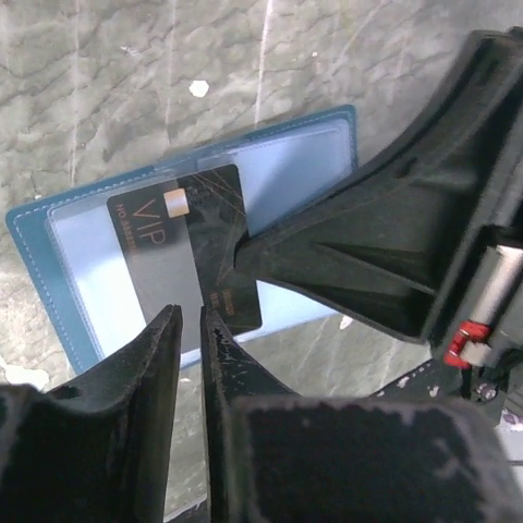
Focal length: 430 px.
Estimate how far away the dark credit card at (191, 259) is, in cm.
18.1
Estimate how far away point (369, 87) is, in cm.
20.0
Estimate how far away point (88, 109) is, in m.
0.16
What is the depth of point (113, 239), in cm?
17.3
